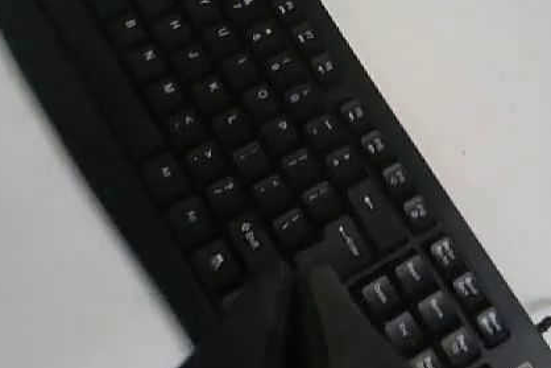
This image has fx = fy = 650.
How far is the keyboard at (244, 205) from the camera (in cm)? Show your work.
True size ≈ 13.9 cm
Opposite edges: (145, 271), (391, 110)
Size in pixels = √((391 - 145)² + (271 - 110)²) = 294 px
Distance = focal length · true size / size in pixels = 650 · 13.9 / 294 = 30.7 cm
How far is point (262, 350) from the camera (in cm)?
8.4
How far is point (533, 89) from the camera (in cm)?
35.9
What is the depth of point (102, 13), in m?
0.315
